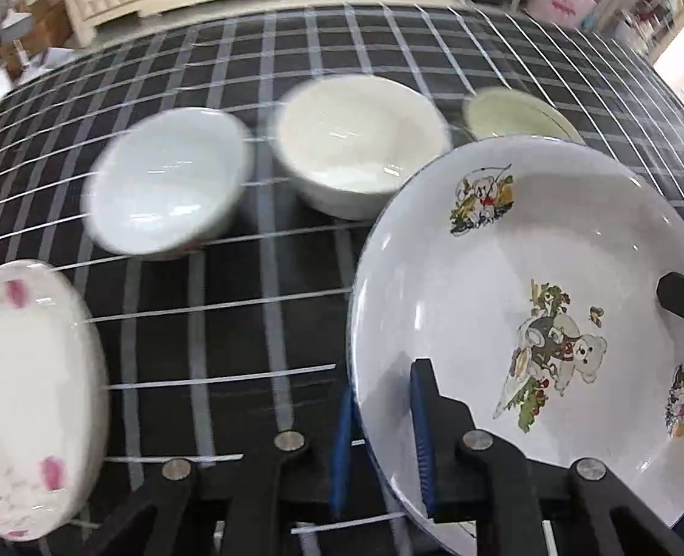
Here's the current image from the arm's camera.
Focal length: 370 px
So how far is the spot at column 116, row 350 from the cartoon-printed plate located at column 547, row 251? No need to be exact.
That's roughly 10 inches.
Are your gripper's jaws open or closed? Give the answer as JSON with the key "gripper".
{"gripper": "open"}
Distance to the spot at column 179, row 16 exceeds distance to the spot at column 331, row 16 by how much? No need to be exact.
31 inches farther.
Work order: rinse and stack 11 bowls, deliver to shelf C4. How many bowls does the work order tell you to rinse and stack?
11 bowls
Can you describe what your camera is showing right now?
A gripper is at the rim of a large white dish printed with cartoon bears, on a black cloth with white grid lines, with two white bowls, part of a pale green dish and a white plate with pink markings nearby.
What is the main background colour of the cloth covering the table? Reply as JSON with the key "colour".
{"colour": "black"}
